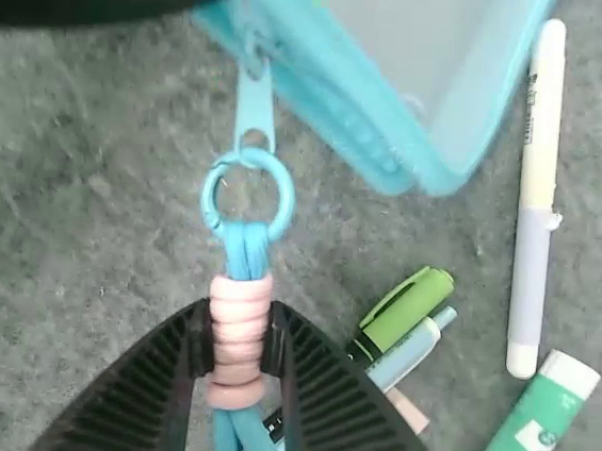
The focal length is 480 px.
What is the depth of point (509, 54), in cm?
18.6
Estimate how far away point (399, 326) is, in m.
0.186
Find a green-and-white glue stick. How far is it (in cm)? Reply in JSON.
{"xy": [530, 435], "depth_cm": 19.1}
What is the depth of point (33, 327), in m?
0.179
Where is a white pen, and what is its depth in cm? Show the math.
Pixel: (535, 194)
Endpoints: (525, 377), (556, 19)
Size in the image = sqrt((556 - 525)^2 + (377 - 19)^2) = 359 px
Actual size: about 14.4 cm
Distance = focal length * actual size / size in the image = 480 * 14.4 / 359 = 19.3 cm
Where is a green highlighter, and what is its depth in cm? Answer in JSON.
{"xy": [402, 307], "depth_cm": 18.5}
